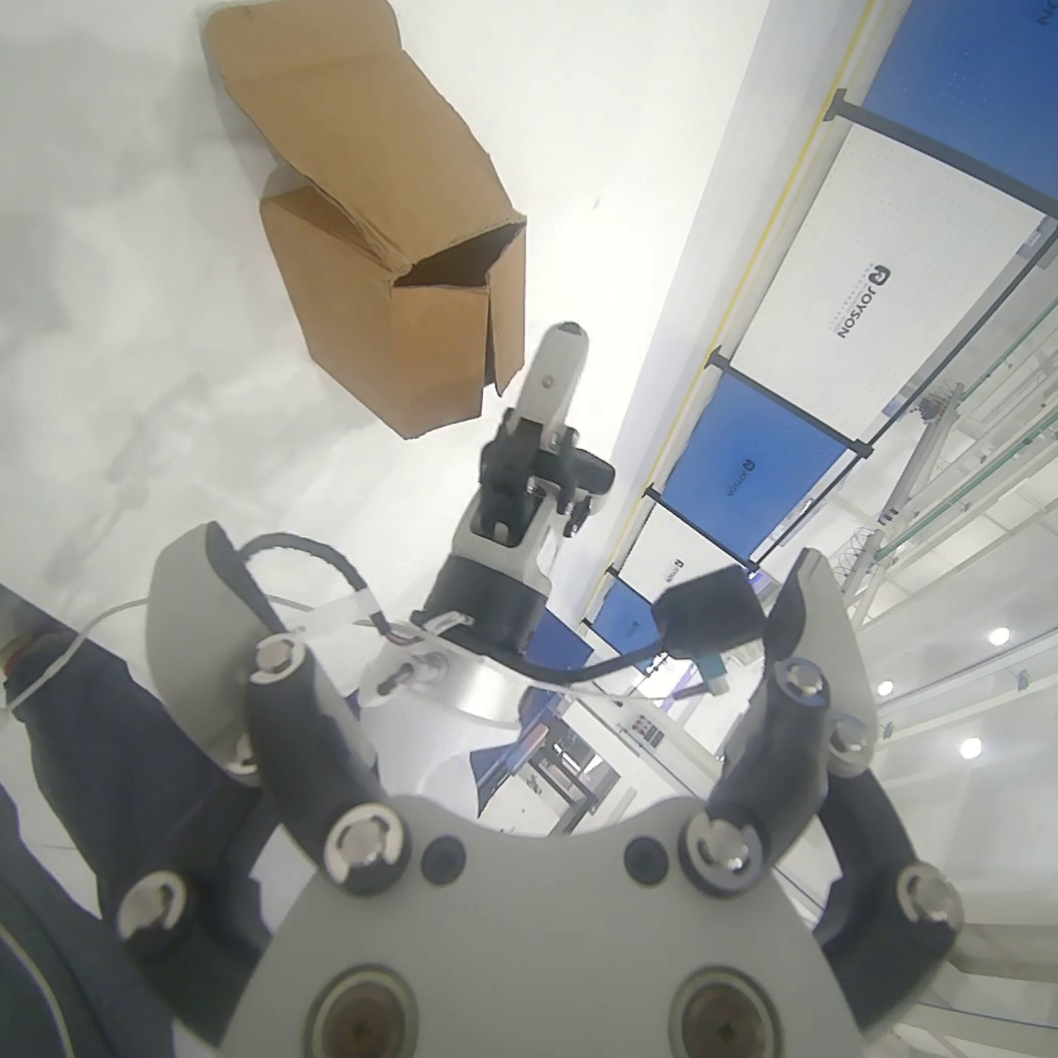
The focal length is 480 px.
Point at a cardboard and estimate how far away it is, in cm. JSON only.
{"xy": [399, 251], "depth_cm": 16.6}
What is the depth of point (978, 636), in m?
4.642
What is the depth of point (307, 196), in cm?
19.2
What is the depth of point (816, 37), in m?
1.739
